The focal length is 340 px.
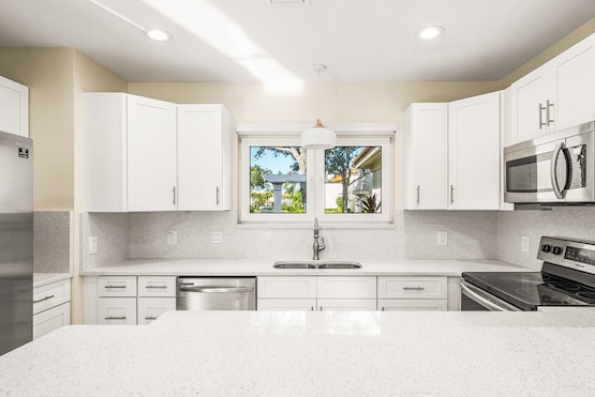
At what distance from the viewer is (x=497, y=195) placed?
2376 millimetres

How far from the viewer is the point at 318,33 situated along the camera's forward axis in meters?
2.17

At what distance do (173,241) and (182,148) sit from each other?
0.86m

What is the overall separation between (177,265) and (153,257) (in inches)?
20.4

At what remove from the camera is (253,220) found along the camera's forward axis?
3.12 meters

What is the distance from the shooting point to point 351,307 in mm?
2399

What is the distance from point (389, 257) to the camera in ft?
9.72

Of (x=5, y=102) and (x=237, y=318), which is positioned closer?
(x=237, y=318)

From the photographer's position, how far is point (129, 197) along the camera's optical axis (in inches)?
99.8

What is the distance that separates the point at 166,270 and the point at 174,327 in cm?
177

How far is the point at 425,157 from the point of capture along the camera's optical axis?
269 centimetres

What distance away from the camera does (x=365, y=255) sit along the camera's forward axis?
2.97 metres

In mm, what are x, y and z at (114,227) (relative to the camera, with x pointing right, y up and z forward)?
(-1508, -241, 2830)

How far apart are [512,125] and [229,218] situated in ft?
7.60

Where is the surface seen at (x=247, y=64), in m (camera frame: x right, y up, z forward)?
(-0.39, 1.04, 2.67)

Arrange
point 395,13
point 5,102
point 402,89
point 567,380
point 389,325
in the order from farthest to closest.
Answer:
point 402,89
point 5,102
point 395,13
point 389,325
point 567,380

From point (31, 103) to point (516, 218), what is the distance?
3744 mm

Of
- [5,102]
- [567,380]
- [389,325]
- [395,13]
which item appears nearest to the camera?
[567,380]

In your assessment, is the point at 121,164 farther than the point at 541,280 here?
Yes

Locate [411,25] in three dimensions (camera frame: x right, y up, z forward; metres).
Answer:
(0.70, 1.06, 2.06)

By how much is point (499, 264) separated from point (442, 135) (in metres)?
1.15

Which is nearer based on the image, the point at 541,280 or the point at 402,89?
the point at 541,280

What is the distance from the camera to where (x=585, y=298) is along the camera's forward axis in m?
1.62
